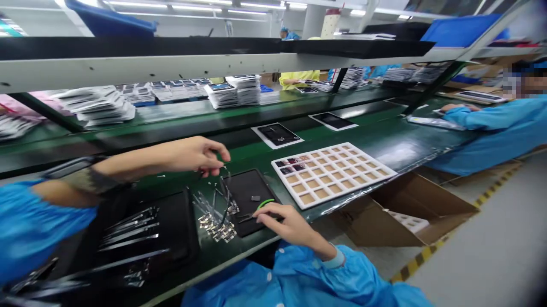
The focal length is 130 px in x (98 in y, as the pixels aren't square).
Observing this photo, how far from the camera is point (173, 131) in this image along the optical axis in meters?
0.992

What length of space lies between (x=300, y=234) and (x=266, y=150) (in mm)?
460

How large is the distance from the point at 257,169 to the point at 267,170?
0.042 metres

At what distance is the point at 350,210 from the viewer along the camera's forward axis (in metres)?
0.853

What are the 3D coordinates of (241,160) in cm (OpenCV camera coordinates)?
(-12.0, 5.7, 61.5)

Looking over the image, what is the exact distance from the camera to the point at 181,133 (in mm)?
1028

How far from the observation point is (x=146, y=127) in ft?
3.005

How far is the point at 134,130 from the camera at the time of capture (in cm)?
90.3

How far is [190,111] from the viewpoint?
3.463 ft

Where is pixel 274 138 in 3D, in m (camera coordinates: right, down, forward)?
(0.043, -0.090, 0.753)

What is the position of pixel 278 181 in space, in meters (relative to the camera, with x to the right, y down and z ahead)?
(0.043, 0.160, 0.523)

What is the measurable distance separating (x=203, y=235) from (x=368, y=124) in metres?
1.162

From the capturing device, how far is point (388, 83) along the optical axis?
1725 mm

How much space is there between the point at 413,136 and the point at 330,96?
1018 millimetres

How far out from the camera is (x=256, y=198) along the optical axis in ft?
1.444

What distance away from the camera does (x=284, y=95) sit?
164.4 cm

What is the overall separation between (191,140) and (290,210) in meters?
0.265
